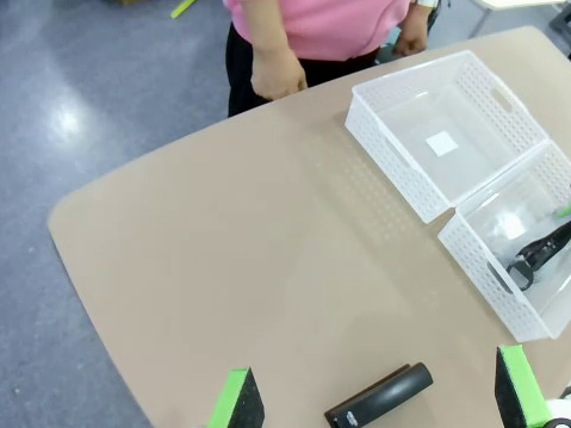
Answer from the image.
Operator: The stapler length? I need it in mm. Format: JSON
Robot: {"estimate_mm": 123}
